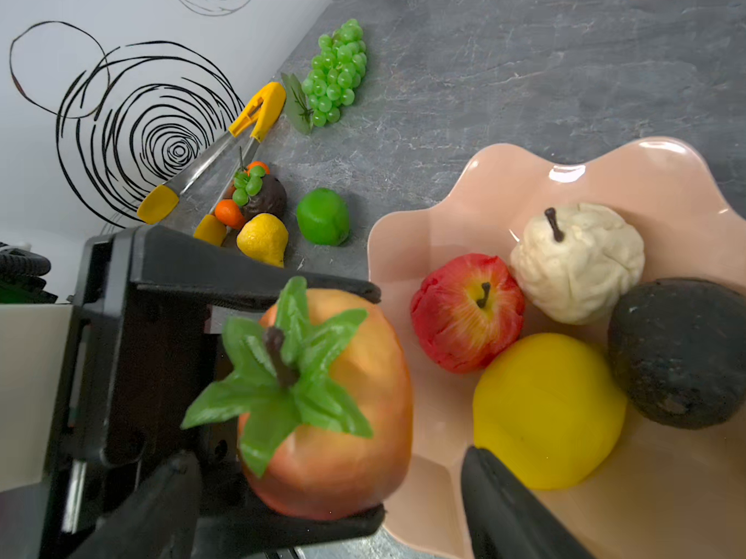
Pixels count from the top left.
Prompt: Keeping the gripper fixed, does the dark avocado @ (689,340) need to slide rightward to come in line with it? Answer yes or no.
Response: no

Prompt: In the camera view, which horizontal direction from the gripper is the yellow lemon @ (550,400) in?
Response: right

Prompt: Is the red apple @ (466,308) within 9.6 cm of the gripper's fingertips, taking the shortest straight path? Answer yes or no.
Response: no

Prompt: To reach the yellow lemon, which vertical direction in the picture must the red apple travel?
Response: down

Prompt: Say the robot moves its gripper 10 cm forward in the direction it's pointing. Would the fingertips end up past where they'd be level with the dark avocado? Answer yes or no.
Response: yes

